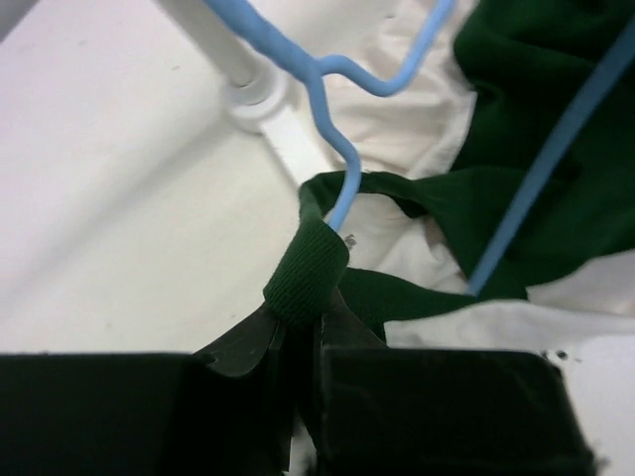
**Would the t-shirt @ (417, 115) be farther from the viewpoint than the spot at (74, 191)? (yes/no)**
no

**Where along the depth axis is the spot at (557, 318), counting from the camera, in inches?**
8.5in or so.

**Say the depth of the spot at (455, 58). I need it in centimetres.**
Looks like 23.0cm.

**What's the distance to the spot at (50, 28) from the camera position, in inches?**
Approximately 14.8in.

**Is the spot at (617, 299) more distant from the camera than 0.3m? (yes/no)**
no

